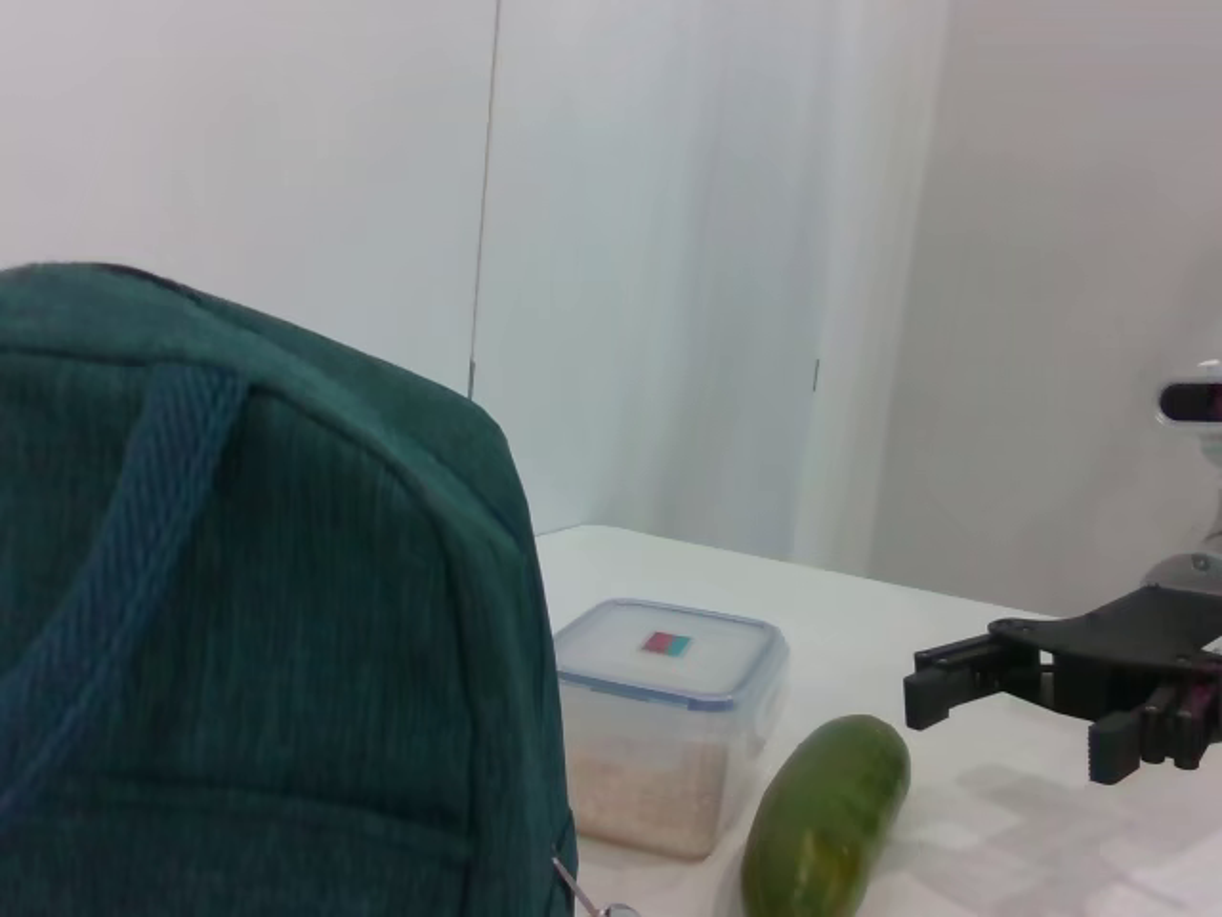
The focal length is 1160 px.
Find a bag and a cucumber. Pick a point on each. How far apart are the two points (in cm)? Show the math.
Bag: at (270, 549), depth ≈ 20.5 cm
Cucumber: at (825, 816), depth ≈ 42.5 cm
Gap across the image ≈ 18.0 cm
Depth gap = 42.5 − 20.5 = 22.0 cm
Straight-line distance = √(gap across the image² + depth gap²) = √(18.0² + 22.0²) = 28.4 cm
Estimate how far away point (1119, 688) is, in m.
0.45
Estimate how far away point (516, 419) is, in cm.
88.8
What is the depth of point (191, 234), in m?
0.60
